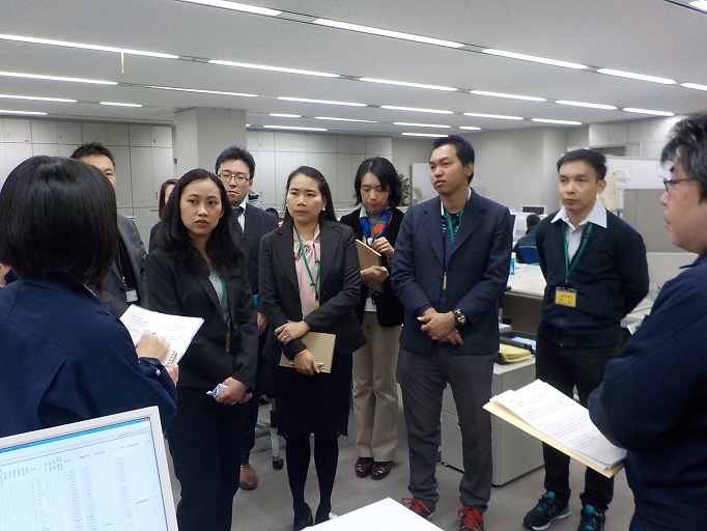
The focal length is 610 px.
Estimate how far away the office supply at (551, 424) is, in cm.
143.7
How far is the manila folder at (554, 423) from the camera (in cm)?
143.7
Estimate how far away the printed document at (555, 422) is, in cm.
143.7
